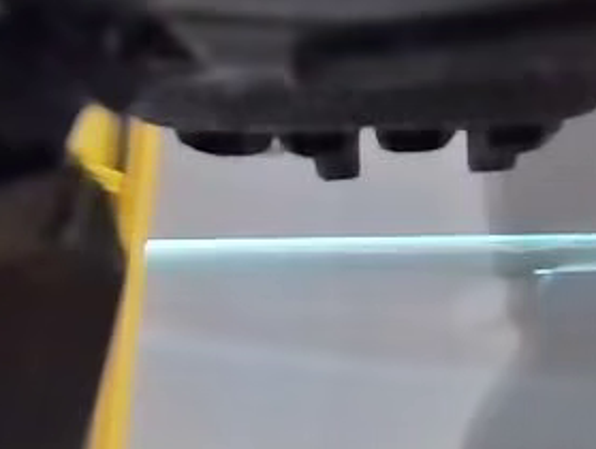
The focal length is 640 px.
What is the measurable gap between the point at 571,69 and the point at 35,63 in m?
0.049

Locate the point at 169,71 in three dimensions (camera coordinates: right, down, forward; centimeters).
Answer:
(-1.3, -1.6, 6.7)

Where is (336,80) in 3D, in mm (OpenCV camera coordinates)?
(4, -13, 61)

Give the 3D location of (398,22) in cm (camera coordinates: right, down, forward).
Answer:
(0.8, -1.6, 5.3)

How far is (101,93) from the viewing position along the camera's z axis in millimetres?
69

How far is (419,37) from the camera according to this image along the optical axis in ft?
0.178

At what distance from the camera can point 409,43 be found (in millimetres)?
55

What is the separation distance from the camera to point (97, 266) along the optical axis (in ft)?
0.247

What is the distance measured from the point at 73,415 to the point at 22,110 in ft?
0.128

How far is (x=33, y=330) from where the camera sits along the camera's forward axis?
0.068 metres

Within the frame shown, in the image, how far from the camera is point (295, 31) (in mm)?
55

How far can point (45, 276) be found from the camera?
0.224 feet

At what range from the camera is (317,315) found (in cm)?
90.9

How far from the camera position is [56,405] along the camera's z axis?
7.5cm
